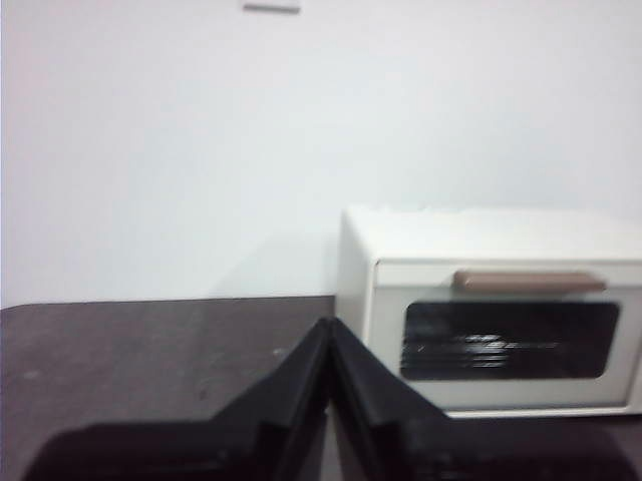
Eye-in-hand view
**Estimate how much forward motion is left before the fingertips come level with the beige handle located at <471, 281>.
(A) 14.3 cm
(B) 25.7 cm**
B

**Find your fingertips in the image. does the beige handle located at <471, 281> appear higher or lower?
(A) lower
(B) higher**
B

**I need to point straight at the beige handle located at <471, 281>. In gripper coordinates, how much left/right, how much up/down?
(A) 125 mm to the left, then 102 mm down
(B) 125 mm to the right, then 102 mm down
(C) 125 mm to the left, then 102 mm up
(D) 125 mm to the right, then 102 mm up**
B

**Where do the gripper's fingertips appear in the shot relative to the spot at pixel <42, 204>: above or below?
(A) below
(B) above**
A

